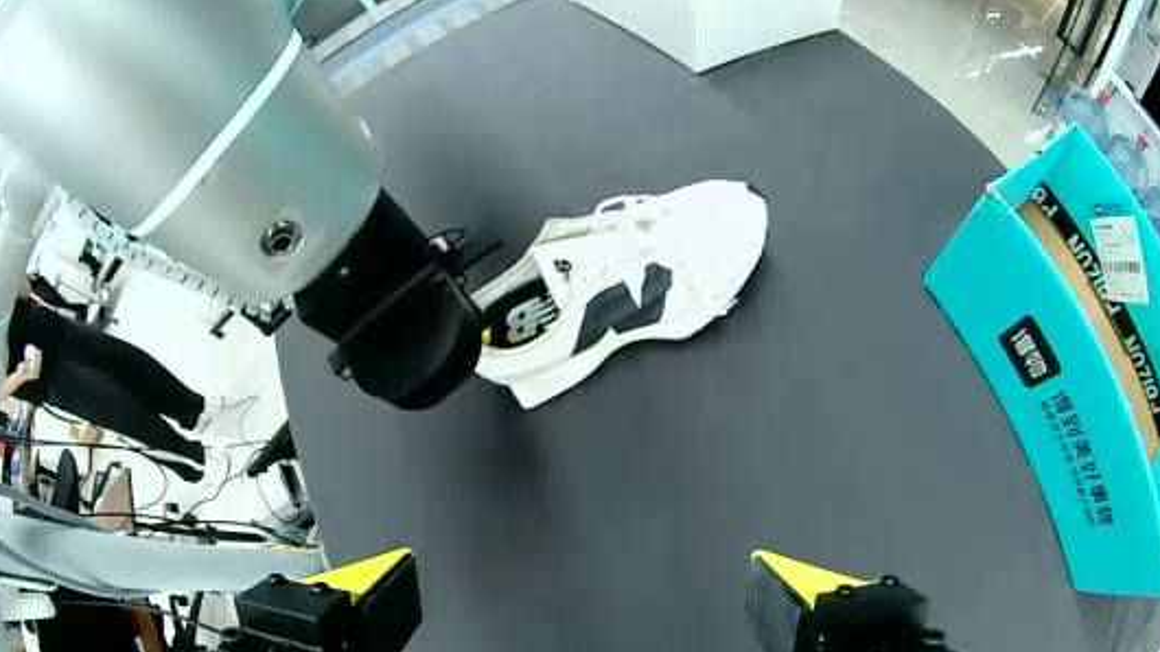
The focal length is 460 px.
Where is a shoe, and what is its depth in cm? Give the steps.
Location: (651, 268)
Endpoints: (589, 217), (645, 340)
Apparent span = sqrt((645 - 589)**2 + (340 - 217)**2) = 135 px
Physical span ~ 11.4 cm
Distance = focal length * physical span / apparent span = 460 * 11.4 / 135 = 38.8 cm
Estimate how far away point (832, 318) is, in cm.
37.8
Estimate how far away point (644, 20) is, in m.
0.50
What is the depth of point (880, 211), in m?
0.39
